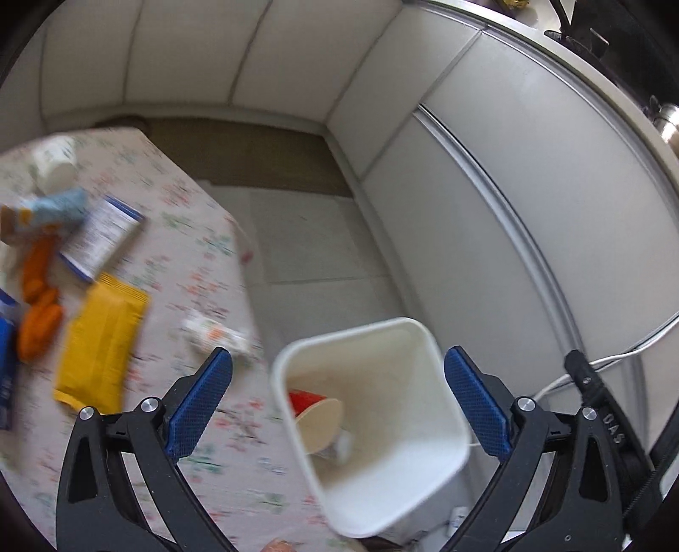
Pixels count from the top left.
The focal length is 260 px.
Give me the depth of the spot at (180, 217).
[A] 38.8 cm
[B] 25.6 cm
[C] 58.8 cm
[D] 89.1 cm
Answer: [B] 25.6 cm
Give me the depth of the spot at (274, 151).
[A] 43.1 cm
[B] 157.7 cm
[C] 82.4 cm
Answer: [C] 82.4 cm
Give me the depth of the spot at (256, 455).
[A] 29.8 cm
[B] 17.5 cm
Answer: [B] 17.5 cm
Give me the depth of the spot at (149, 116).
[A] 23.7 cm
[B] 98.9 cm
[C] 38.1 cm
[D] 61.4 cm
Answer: [D] 61.4 cm
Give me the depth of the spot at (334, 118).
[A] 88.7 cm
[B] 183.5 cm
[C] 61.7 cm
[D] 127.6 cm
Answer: [A] 88.7 cm
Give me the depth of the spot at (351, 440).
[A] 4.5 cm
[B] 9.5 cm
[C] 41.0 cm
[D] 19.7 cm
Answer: [C] 41.0 cm
